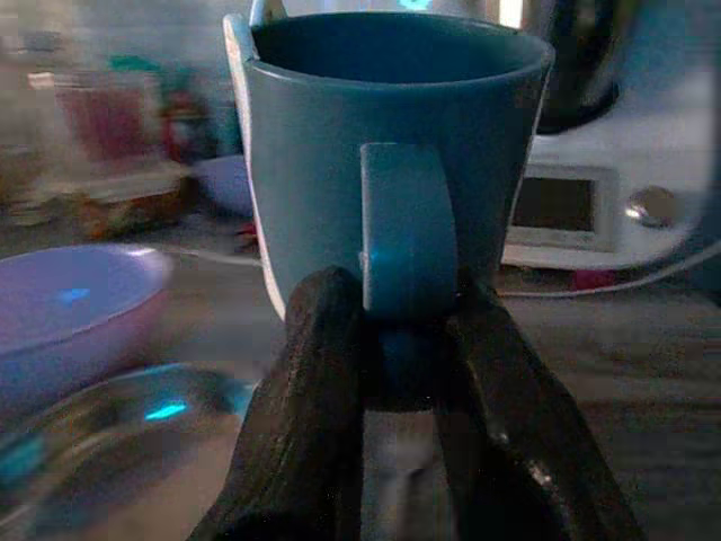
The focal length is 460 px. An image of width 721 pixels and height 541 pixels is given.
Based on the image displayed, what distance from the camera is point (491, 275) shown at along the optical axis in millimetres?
122

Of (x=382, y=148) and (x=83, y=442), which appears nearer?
(x=382, y=148)

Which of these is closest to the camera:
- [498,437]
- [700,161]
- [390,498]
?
[498,437]

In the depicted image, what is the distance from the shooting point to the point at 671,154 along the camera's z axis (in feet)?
1.136

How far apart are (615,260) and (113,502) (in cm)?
35.0

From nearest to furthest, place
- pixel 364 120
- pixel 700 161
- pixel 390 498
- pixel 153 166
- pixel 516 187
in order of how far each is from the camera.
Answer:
pixel 364 120, pixel 516 187, pixel 390 498, pixel 700 161, pixel 153 166

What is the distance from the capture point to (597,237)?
0.349m

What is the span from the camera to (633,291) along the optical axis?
1.275 ft

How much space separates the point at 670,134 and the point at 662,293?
5.04 inches

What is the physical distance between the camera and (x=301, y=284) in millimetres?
92

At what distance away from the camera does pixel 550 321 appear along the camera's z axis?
0.350 m

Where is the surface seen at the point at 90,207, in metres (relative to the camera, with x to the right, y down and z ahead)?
(-0.288, -0.061, 0.485)

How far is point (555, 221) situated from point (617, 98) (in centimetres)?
10.7

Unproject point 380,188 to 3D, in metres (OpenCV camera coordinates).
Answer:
(0.003, -0.013, 0.080)

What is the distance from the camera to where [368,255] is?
75 mm

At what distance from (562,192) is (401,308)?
0.332 m

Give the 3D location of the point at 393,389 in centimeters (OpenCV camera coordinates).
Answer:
(0.6, 2.3, 8.5)

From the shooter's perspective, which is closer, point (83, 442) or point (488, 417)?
point (488, 417)

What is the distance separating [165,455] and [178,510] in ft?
0.099

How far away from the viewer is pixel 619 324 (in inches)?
13.57

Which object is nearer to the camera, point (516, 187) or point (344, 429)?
point (344, 429)

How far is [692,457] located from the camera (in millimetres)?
232

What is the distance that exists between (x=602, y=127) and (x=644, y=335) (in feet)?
0.540
